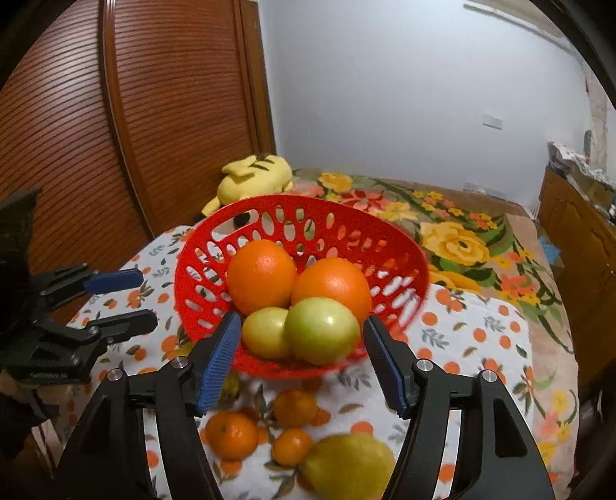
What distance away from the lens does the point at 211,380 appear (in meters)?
0.073

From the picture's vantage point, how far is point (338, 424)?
0.174 metres

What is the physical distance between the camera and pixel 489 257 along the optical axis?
0.688 metres

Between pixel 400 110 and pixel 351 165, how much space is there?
695mm

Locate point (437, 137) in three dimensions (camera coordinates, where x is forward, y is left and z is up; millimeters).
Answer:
(1494, -1081, 940)

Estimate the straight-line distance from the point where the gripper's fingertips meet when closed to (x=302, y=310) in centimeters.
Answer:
3.9

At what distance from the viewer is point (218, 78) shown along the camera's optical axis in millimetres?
810

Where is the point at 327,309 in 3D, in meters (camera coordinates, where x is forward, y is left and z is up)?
(0.162, -0.018, -0.038)

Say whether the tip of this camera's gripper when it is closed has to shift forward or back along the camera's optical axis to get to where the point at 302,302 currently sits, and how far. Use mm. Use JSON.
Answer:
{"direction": "forward", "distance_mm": 47}

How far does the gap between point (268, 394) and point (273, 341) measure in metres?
0.068

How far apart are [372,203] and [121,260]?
1.099 meters

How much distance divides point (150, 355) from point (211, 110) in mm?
1005

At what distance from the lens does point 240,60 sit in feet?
2.816

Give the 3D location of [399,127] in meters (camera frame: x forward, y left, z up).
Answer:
(1.598, -0.792, 1.034)

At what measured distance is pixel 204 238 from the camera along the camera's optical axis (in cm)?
26.3

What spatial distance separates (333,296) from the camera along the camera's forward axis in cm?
20.3

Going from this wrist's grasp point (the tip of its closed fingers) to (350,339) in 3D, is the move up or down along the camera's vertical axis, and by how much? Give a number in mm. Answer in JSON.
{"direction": "down", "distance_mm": 22}

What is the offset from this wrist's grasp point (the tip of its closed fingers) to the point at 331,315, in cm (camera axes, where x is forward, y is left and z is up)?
(2.9, -1.9, -0.5)

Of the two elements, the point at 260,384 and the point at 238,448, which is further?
the point at 260,384

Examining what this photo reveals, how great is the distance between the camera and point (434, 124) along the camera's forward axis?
144.7 centimetres

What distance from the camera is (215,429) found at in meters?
0.145

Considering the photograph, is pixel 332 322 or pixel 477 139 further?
pixel 477 139

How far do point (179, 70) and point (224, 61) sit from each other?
10.56 inches

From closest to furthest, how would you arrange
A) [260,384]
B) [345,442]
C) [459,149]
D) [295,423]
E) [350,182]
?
[345,442] → [295,423] → [260,384] → [350,182] → [459,149]

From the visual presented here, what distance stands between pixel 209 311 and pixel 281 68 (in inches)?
89.52

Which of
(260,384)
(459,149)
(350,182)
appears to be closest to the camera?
(260,384)
